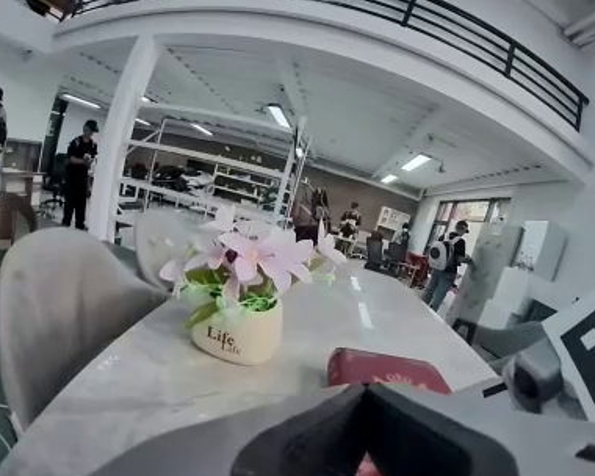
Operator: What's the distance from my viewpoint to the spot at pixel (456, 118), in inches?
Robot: approximately 96.9 in
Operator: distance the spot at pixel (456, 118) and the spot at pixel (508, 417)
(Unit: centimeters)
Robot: approximately 349.0 cm
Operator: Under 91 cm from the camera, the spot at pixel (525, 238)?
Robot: no
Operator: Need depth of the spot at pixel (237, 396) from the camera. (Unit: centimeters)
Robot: approximately 23.9 cm
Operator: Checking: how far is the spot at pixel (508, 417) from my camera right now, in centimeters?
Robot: approximately 4.1 cm
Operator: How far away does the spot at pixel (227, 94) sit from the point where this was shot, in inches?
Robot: approximately 168.0 in
